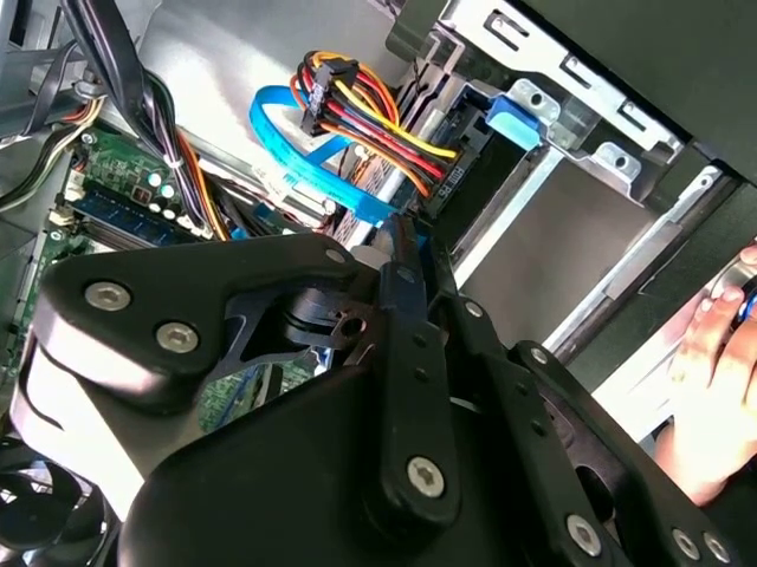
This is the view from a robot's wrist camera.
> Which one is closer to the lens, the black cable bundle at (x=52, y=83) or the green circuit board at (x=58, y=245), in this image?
the black cable bundle
